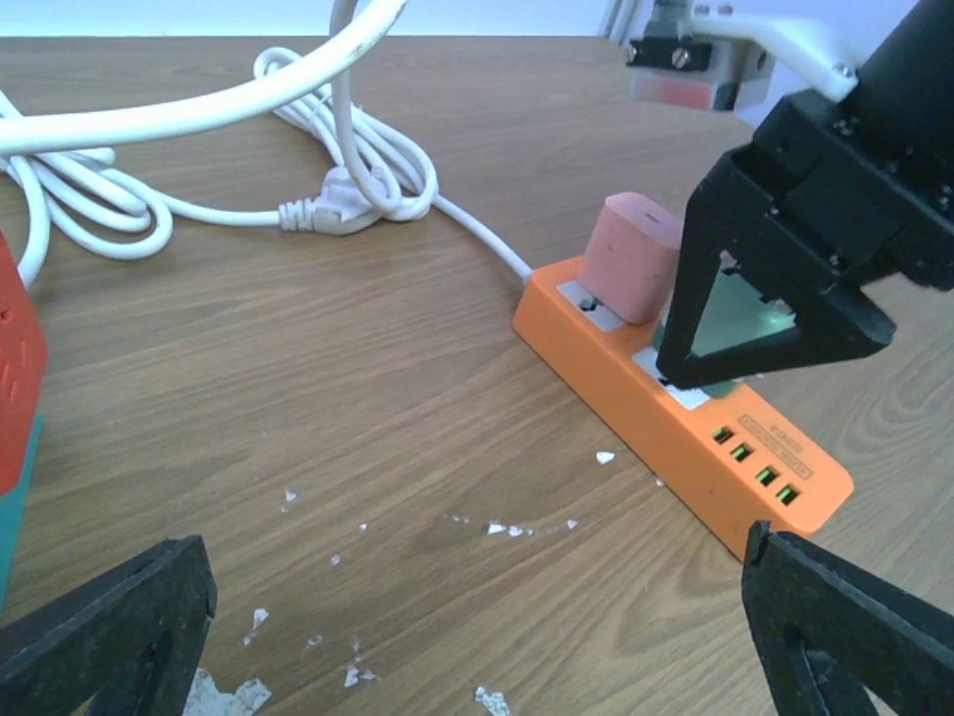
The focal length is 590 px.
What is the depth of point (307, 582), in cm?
18.7
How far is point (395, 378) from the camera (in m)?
0.255
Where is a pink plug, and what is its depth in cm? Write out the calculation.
Pixel: (631, 257)
Endpoints: (612, 309), (655, 202)
Size in pixels = √((655 − 612)² + (309 − 202)²) = 115 px
Real size ≈ 5.0 cm
Depth = focal length × real size / size in pixels = 590 × 5.0 / 115 = 25.7 cm
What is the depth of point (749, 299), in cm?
20.3
